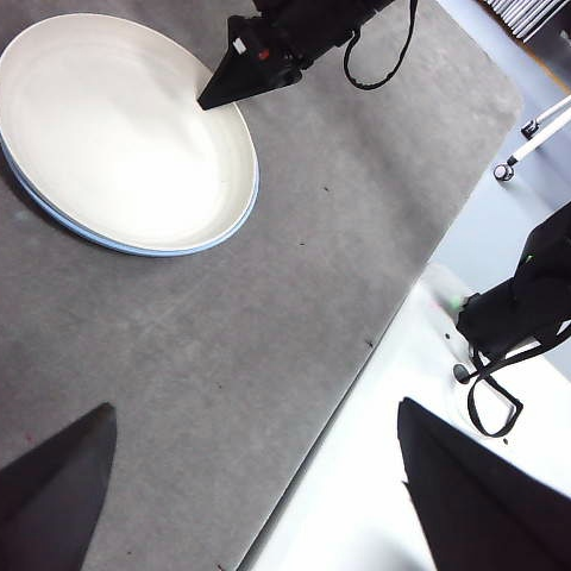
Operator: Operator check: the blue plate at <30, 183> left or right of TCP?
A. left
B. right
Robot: A.
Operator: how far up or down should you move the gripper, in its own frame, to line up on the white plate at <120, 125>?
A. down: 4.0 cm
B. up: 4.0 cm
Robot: B.
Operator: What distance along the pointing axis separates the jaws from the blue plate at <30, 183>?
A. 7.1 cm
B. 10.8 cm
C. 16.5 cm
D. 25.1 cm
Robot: D.
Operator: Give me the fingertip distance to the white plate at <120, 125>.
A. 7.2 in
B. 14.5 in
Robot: B.
